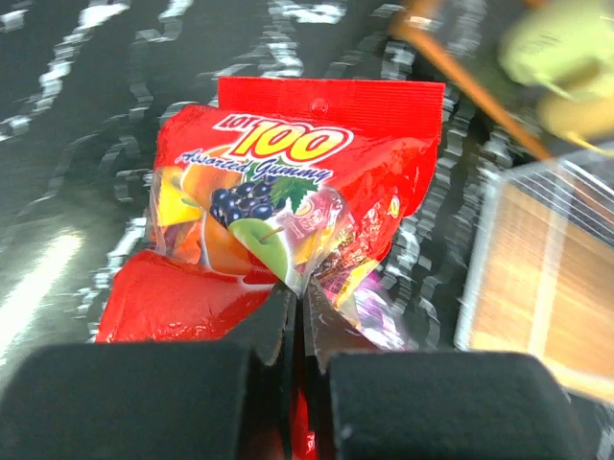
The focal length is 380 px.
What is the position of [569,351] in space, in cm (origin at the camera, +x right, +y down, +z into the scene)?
(2.4, 1.1, 3.4)

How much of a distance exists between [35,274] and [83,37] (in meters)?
0.168

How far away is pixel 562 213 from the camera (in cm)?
44.7

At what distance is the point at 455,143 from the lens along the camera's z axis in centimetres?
40.0

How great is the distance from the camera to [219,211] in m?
0.134

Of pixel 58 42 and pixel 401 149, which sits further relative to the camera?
pixel 58 42

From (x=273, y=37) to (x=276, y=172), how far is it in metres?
0.237

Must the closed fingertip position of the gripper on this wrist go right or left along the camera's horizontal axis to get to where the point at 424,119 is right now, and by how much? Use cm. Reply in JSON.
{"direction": "right", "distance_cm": 5.1}

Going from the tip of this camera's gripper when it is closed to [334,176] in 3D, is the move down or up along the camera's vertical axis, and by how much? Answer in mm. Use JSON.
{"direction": "up", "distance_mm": 40}

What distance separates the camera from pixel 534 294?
0.419 metres

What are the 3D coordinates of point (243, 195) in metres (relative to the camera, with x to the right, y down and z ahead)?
(-0.023, -0.013, 0.132)

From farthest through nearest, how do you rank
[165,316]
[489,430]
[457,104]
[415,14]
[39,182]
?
[457,104], [415,14], [39,182], [165,316], [489,430]

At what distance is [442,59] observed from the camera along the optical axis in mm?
373

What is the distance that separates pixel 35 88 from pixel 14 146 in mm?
42

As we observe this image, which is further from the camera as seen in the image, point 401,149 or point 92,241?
point 92,241

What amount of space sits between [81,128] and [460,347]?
38.3 centimetres

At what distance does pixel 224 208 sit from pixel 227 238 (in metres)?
0.011

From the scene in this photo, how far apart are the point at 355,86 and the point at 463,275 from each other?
0.292 metres

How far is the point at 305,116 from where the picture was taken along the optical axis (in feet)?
0.553

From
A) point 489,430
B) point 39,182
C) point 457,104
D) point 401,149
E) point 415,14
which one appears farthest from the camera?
point 457,104

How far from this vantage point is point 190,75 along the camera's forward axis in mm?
290

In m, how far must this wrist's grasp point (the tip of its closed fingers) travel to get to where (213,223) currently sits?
0.042

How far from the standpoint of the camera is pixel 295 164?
0.139 meters

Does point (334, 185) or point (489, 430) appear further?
point (334, 185)

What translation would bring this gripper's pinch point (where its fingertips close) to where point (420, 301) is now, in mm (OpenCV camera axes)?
(112, 47, 218)

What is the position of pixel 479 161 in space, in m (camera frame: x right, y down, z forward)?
(0.190, -0.080, 0.413)

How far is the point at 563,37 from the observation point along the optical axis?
360 mm
